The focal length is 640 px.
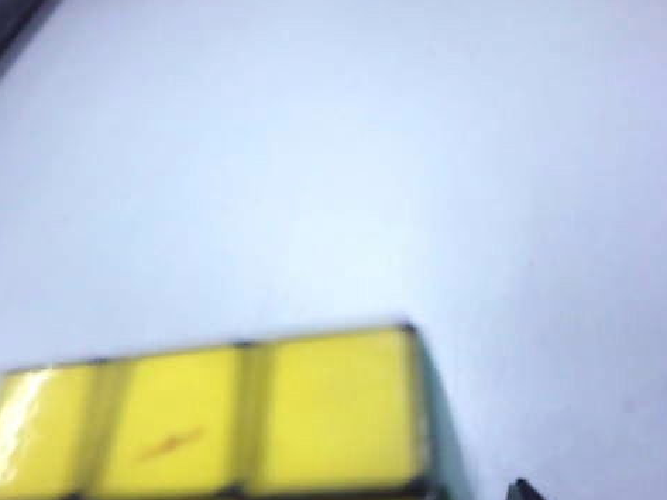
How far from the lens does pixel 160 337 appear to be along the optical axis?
0.495 feet

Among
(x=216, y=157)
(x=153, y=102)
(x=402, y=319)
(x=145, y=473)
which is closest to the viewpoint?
(x=145, y=473)

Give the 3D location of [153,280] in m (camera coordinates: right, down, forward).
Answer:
(-0.046, 0.008, 0.162)

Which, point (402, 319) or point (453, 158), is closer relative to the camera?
point (402, 319)

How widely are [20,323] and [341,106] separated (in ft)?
0.35

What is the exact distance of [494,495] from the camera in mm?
116

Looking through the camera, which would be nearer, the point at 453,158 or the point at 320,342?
the point at 320,342

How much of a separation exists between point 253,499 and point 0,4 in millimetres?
246

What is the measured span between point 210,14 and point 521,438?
0.19m

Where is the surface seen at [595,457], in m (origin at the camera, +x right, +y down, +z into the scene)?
(0.047, 0.037, 0.117)

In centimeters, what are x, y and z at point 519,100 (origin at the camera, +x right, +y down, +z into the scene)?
(5.2, -4.2, 17.9)

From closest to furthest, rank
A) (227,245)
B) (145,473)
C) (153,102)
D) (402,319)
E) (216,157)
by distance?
(145,473) < (402,319) < (227,245) < (216,157) < (153,102)

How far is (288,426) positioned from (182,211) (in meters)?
0.12

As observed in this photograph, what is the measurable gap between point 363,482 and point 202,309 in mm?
95

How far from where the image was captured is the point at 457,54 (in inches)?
7.76

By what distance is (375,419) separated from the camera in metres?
0.07

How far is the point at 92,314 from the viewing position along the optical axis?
15.9 centimetres

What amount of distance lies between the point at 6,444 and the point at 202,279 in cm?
8.6

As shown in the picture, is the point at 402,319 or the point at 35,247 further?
the point at 35,247

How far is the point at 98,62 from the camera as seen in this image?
0.23 metres

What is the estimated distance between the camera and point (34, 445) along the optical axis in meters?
0.07

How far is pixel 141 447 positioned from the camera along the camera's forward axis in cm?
7.1

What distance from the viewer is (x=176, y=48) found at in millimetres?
229
